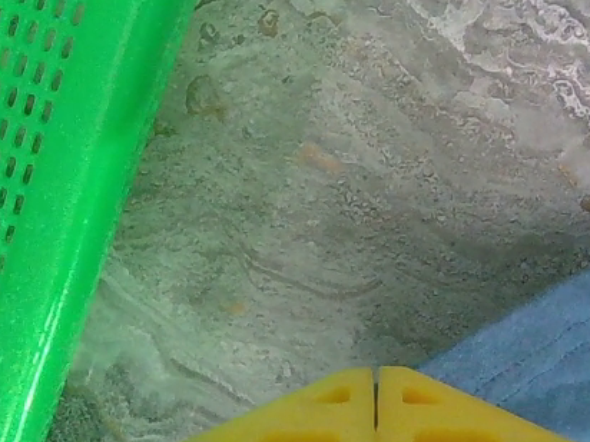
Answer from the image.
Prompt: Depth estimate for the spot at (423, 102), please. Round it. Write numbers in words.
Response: eighteen centimetres

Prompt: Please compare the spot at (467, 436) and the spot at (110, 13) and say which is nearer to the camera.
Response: the spot at (467, 436)

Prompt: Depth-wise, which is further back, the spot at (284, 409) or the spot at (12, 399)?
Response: the spot at (12, 399)

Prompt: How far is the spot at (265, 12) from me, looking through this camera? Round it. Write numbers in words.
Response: nineteen centimetres

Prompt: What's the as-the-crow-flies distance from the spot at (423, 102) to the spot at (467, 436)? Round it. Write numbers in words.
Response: thirteen centimetres

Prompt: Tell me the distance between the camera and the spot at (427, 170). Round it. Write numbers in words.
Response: nineteen centimetres

